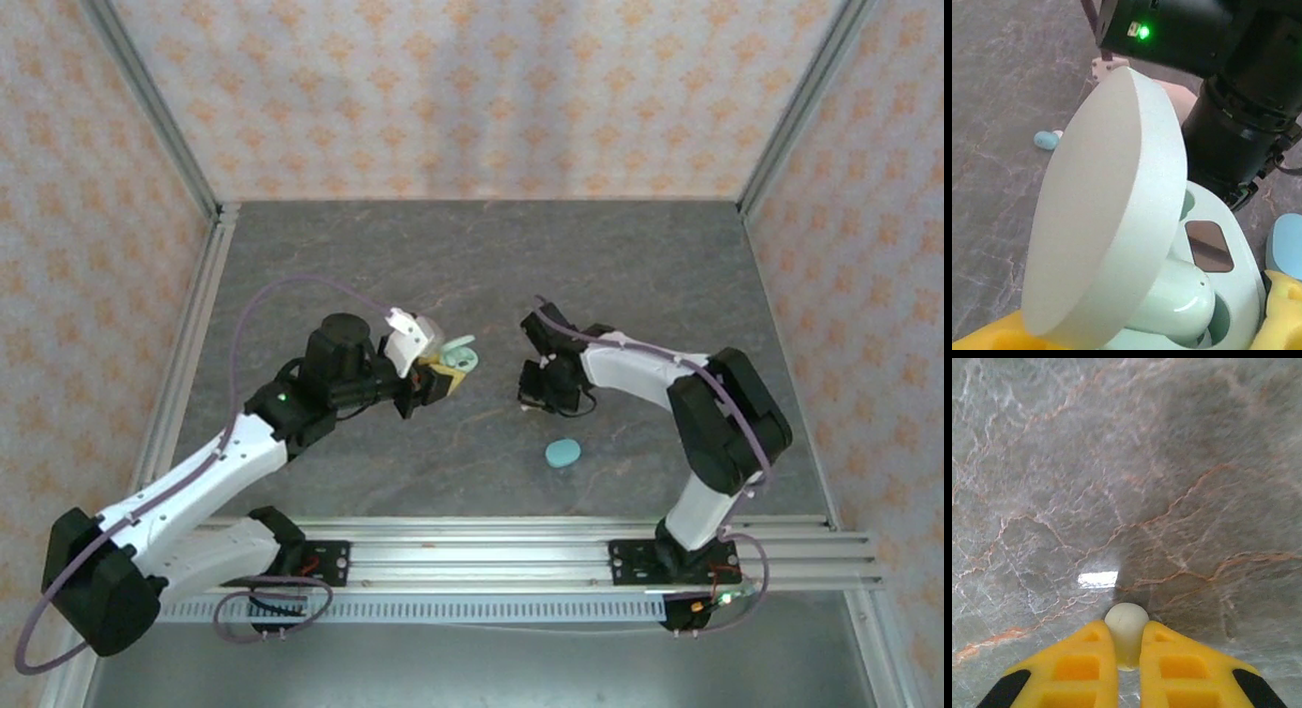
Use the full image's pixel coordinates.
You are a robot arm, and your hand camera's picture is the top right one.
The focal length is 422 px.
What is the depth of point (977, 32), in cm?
47.5
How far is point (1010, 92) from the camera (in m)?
0.424
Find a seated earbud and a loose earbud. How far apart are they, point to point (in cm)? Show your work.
Seated earbud: at (1178, 305), depth ≈ 7.1 cm
Loose earbud: at (1045, 138), depth ≈ 37.8 cm
Offset across the image ≈ 11.0 cm
Depth offset = 37.8 − 7.1 = 30.7 cm
Straight-line distance = √(offset across the image² + depth offset²) = √(11.0² + 30.7²) = 32.6 cm
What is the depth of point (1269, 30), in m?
0.201
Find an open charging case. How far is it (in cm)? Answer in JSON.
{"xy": [1142, 248], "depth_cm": 5.3}
